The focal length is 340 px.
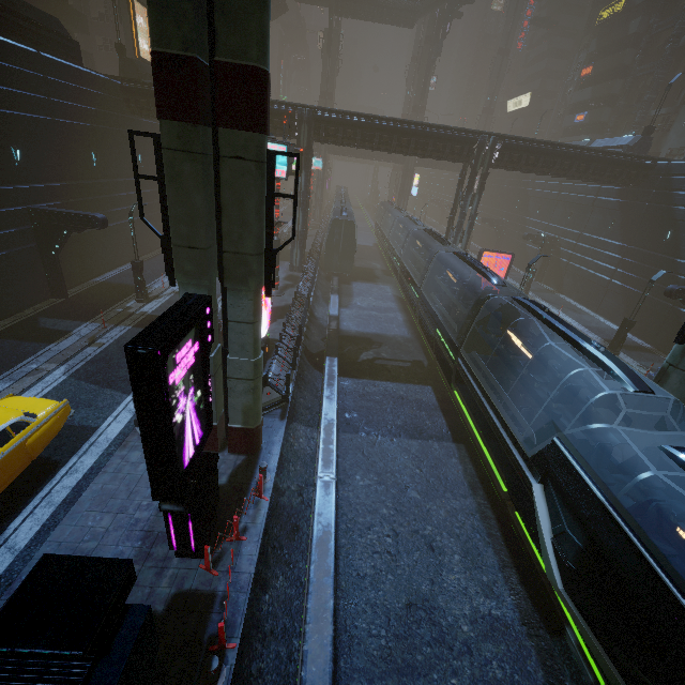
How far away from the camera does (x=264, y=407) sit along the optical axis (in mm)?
13195

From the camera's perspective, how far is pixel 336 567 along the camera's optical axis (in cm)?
948

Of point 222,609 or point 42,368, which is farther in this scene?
point 42,368

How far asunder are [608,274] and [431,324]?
20.6 meters

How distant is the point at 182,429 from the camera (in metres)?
6.49

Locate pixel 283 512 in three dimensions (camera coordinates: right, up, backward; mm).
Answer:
(-1778, -5077, -10250)

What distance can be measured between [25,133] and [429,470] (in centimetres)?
2487

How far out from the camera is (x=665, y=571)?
5.77 m

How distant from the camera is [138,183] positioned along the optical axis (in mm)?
7812

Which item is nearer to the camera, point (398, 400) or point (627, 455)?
point (627, 455)

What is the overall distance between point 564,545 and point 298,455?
8.18 metres

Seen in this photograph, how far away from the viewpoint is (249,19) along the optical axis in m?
6.26

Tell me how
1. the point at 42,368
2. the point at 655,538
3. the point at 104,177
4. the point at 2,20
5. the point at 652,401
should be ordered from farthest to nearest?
the point at 104,177
the point at 2,20
the point at 42,368
the point at 652,401
the point at 655,538

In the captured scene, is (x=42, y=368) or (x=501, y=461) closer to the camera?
(x=501, y=461)

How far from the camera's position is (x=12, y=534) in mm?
8188

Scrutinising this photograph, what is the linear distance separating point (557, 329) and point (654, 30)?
5455 cm

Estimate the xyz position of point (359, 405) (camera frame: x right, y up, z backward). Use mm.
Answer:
(781, -2948, -16125)

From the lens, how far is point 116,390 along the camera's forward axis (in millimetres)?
13273

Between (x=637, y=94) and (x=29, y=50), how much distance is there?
6142 cm

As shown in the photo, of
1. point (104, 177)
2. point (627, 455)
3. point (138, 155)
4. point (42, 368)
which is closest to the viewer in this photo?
point (627, 455)

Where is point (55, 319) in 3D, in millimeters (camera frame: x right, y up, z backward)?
(-14710, 1178, -17531)

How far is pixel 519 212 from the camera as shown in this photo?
147 ft

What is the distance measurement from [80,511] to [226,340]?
570cm
